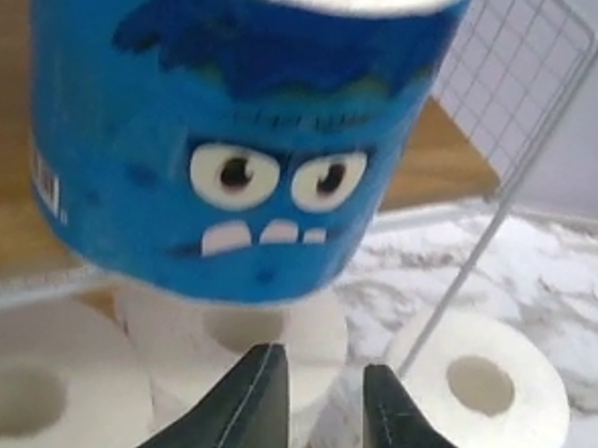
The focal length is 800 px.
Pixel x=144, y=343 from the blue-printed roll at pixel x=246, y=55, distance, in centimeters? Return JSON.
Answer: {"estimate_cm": 22.3}
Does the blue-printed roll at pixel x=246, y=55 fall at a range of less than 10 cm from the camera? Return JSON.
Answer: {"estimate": false}
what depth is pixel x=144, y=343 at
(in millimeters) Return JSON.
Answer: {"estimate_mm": 368}
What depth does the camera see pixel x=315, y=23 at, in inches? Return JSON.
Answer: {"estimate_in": 6.7}
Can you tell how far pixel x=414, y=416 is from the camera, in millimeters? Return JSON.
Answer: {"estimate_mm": 111}
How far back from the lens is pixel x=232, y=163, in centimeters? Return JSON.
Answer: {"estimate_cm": 19.3}
